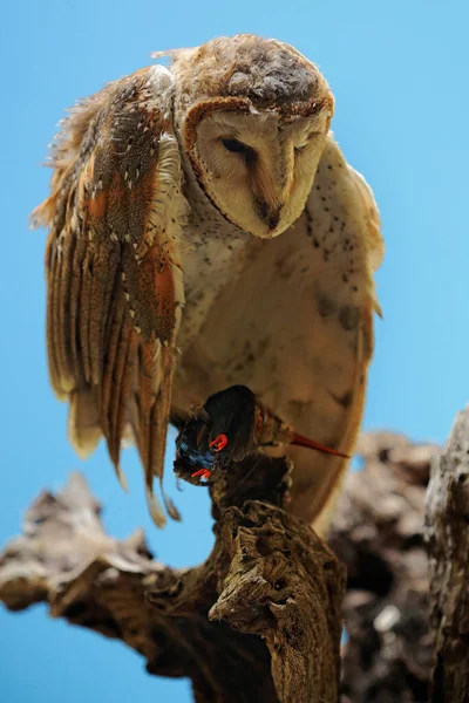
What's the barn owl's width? ~0.176 metres
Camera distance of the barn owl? ~0.710 metres
